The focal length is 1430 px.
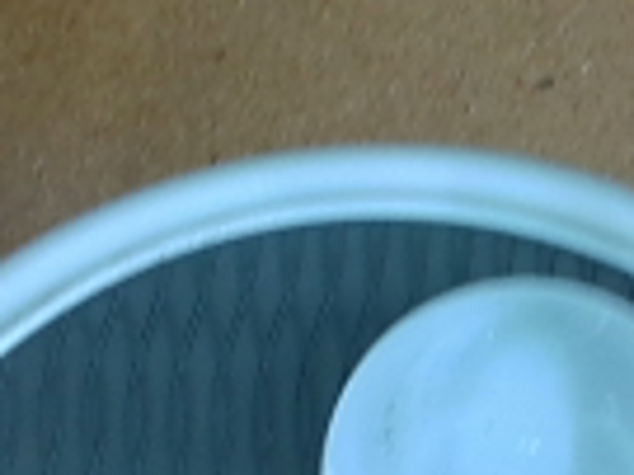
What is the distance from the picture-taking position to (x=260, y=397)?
1.120ft

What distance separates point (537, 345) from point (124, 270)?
0.324 ft

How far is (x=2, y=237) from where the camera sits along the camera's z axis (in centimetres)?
53.9

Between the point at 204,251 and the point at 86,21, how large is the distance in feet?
0.731

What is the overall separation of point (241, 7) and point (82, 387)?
8.96 inches

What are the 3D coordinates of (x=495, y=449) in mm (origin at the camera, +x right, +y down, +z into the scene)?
(40, 48, 322)

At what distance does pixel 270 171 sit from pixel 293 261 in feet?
0.073

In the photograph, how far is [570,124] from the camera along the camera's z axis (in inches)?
20.33

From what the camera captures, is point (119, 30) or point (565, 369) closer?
point (565, 369)

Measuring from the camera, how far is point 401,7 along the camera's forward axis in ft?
1.737

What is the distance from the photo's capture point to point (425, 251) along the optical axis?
0.338m

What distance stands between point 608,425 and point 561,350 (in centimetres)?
2.0

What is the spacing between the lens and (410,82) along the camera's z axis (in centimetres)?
52.6

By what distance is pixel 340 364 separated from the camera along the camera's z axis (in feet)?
1.115

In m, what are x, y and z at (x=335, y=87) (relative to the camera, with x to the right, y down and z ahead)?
(0.007, -0.055, 0.529)

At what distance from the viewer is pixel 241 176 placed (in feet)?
1.106

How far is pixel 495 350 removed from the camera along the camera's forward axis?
1.056 ft

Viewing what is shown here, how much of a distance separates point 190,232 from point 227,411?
4.3cm

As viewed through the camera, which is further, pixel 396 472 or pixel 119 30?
pixel 119 30

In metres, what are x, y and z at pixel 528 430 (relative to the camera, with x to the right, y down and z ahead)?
(0.047, 0.044, 0.321)

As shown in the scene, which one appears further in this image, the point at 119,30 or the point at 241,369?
the point at 119,30
